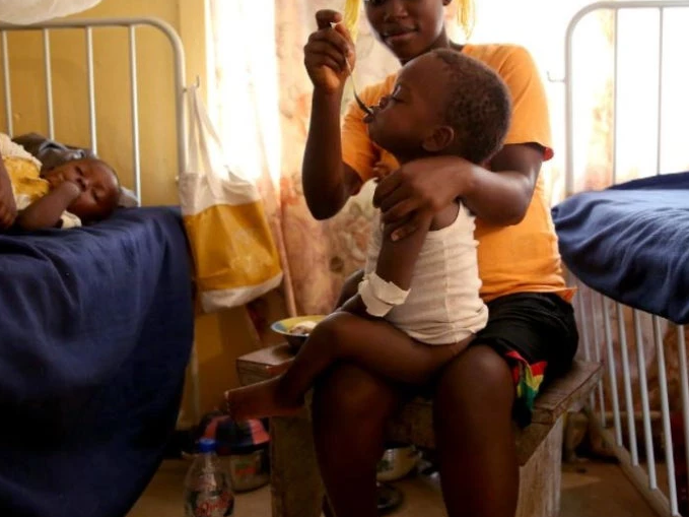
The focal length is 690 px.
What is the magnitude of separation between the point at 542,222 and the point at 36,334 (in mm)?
793

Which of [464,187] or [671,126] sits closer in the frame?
[464,187]

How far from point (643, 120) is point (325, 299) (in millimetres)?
916

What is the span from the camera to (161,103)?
1.89 meters

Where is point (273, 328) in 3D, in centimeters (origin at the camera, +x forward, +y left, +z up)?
(138, 14, -14)

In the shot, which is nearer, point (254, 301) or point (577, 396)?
point (577, 396)

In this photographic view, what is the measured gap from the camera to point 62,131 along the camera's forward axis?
193 cm

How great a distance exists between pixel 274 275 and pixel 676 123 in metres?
1.06

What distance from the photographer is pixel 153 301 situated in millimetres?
1524

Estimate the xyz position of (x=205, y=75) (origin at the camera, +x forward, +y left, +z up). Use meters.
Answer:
(1.85, 0.37, 0.49)

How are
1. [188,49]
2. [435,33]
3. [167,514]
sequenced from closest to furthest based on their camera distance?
[435,33] < [167,514] < [188,49]

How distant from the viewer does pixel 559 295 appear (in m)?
1.13

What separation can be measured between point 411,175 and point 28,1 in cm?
83

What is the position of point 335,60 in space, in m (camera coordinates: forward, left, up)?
(1.02, 0.01, 0.29)

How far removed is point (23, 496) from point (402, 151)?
666 mm

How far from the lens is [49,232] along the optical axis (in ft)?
4.44

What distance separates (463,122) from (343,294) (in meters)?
0.39

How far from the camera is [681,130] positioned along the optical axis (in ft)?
5.56

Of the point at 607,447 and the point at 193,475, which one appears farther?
the point at 607,447

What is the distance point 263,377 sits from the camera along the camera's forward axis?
3.81ft

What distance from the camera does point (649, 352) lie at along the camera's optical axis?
5.62 feet

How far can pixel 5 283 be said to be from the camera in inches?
37.6

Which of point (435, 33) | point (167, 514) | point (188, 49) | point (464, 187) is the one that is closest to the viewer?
point (464, 187)
